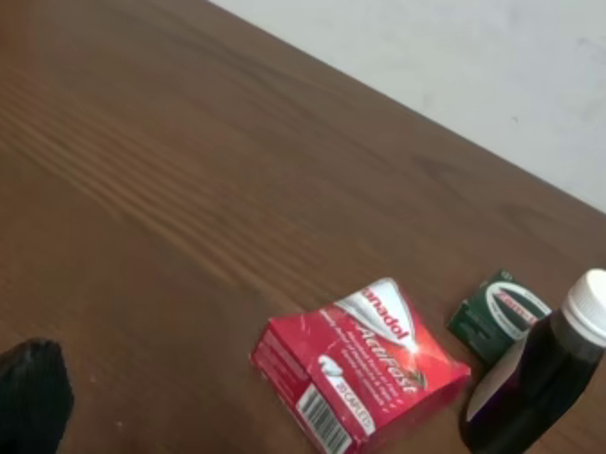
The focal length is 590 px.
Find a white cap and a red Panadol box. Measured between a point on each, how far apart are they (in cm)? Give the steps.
White cap: pixel (603, 308), depth: about 25.6 cm
Red Panadol box: pixel (350, 357), depth: about 27.2 cm
Difference across the image: about 11.4 cm
Depth difference = 27.2 - 25.6 = 1.6 cm
Distance = sqrt(difference across the image^2 + depth difference^2) = sqrt(11.4^2 + 1.6^2) = 11.5 cm
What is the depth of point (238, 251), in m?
0.358
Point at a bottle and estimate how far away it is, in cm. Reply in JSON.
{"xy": [534, 382], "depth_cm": 27.4}
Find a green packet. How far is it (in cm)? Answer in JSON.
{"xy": [502, 310], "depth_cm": 36.3}
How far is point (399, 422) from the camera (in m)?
0.268
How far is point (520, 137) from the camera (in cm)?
60.6
